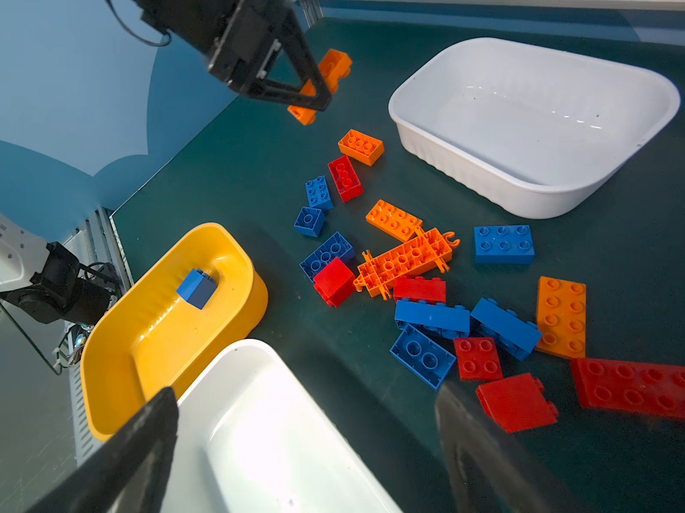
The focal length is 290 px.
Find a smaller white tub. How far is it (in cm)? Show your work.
Pixel: (528, 120)
Edge pixels: (511, 212), (546, 48)
Size in pixels = sqrt((546 - 511)^2 + (212 - 48)^2) = 168 px
Actual size ≈ 19.3 cm
Distance = focal length * actual size / size in pixels = 290 * 19.3 / 168 = 33.3 cm
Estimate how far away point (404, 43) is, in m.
0.557
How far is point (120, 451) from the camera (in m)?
0.067
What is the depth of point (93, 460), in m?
0.064
